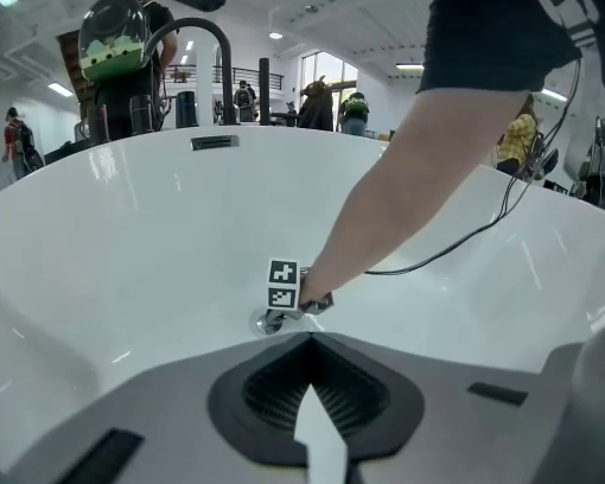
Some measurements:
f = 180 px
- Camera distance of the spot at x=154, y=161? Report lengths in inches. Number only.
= 12.6
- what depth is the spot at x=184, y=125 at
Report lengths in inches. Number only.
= 80.4
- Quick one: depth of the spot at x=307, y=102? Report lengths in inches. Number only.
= 50.8
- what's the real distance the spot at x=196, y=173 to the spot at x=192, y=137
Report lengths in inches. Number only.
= 3.4
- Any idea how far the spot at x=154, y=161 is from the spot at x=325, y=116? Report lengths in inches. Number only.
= 52.0
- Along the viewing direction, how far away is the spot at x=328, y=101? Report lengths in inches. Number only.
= 46.6
